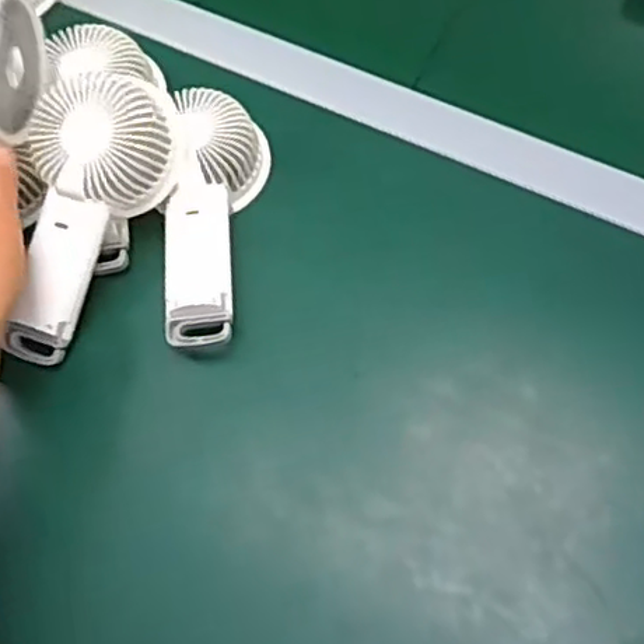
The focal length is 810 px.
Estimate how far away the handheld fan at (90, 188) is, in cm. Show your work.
Edge pixels: (86, 72), (58, 364)
Physical size ≈ 18.3 cm
Apparent size = √((86 − 58)² + (364 − 72)²) = 293 px
Distance from the camera = focal length × physical size ÷ apparent size = 810 × 18.3 ÷ 293 = 50.6 cm
